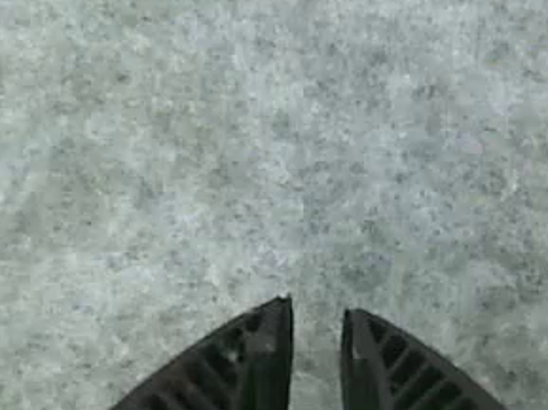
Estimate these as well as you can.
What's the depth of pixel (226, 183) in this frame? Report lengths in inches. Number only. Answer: 5.5
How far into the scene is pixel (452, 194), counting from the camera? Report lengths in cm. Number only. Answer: 13.6
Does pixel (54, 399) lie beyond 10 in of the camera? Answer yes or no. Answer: No
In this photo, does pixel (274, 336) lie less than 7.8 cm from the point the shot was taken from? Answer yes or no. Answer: No
